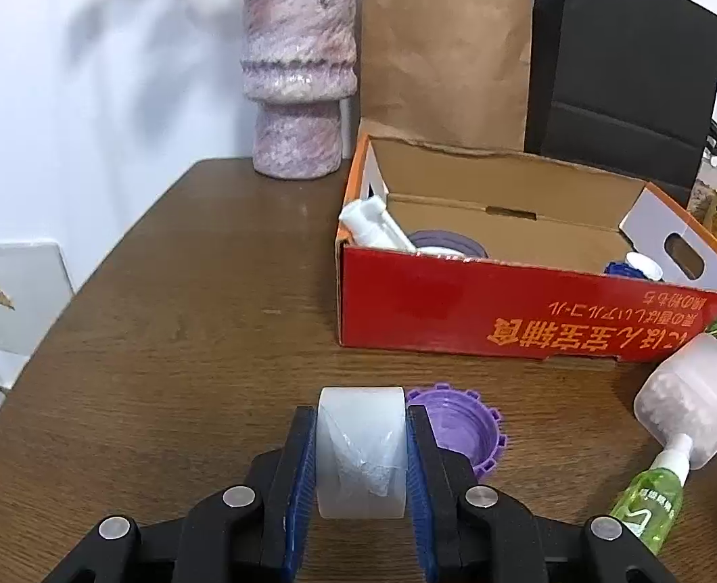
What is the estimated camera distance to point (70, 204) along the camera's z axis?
58.8 cm

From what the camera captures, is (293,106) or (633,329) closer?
(633,329)

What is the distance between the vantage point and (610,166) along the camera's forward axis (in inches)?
16.75

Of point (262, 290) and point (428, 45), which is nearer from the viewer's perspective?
point (262, 290)

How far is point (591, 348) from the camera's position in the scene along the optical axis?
0.23m

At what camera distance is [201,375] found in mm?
220

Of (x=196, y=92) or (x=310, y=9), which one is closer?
(x=310, y=9)

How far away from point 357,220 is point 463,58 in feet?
1.09

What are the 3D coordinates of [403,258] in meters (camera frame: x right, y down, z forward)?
(0.022, -0.016, 0.202)

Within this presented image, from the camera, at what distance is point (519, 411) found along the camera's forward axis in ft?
0.69

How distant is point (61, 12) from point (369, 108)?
1.653 ft

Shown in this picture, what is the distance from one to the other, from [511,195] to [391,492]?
0.37m

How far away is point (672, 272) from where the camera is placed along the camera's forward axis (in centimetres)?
31.6

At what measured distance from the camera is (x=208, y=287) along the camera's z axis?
0.942 feet

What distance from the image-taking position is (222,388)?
0.21 m

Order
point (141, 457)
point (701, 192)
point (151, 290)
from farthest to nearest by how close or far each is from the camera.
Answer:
point (701, 192) → point (151, 290) → point (141, 457)

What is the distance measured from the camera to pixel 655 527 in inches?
4.64

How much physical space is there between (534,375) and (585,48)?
14.64 inches

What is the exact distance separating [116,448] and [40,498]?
0.05 meters

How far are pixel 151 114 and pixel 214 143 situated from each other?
0.358 feet

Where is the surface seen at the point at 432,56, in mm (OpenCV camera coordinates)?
(84, -268, 416)

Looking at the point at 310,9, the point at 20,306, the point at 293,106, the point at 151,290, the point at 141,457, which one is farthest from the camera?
the point at 20,306

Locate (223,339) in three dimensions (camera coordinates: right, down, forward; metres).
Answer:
(-0.083, 0.029, 0.245)
